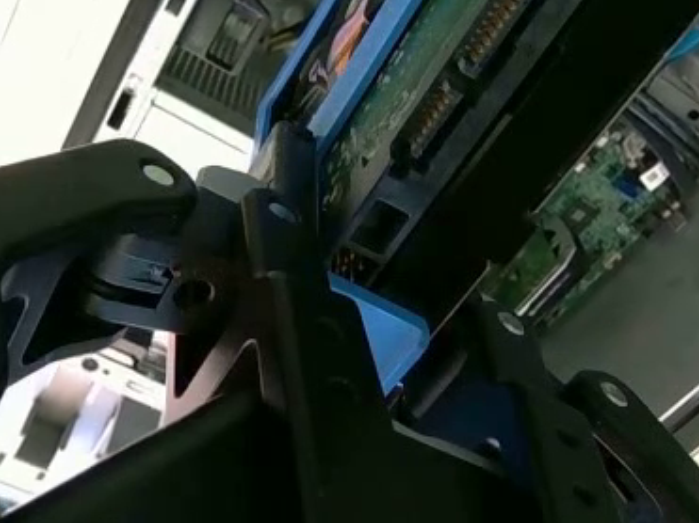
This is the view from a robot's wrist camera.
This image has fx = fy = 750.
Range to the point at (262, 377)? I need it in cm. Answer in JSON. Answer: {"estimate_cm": 8.8}
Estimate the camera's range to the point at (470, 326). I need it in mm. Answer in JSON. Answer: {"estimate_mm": 129}
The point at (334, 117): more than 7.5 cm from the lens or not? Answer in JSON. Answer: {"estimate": true}
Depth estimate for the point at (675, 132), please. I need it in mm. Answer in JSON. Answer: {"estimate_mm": 404}
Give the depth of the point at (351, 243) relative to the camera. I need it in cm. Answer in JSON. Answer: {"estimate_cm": 12.6}
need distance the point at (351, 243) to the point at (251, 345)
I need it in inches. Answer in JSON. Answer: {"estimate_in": 1.5}
